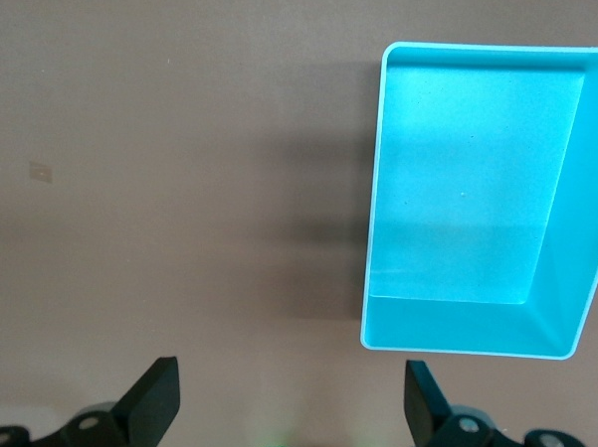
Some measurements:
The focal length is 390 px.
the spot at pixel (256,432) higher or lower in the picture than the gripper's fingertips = Lower.
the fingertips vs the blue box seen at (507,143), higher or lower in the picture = Lower.
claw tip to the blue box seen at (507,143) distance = 402mm.
